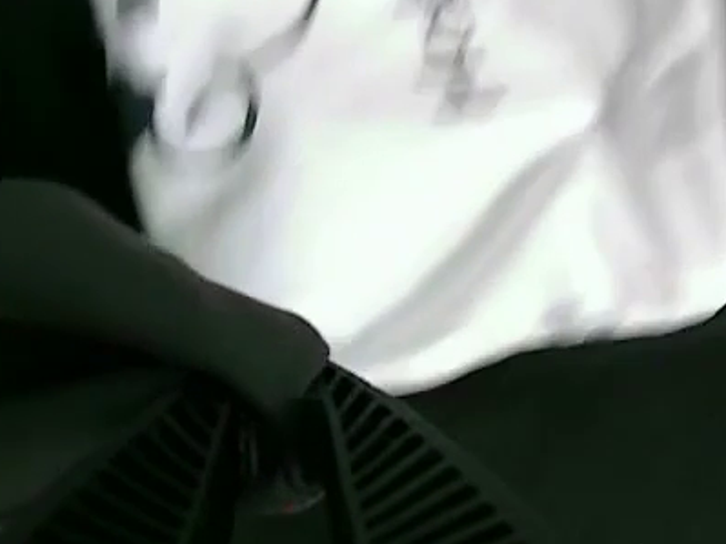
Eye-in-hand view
### Estimate the distance between the camera and the spot at pixel (546, 2). Give it in meters.
~0.219m.

### The spot at pixel (423, 461) is it farther from camera than the spot at pixel (628, 497)?
No.

### How far from the camera would you say the spot at pixel (403, 144) is in meters?
~0.209m.

